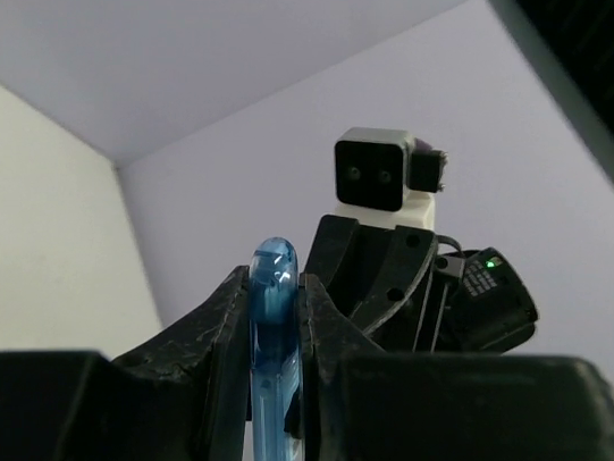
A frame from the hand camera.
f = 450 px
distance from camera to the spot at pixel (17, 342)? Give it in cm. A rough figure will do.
45 centimeters

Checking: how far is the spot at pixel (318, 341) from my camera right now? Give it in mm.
87 millimeters

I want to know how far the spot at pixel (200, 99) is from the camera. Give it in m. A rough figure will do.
0.89 meters

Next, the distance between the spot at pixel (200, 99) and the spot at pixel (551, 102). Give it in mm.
670 millimeters

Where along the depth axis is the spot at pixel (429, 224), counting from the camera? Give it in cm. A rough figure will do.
25 centimeters

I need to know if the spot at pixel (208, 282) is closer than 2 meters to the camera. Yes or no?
yes

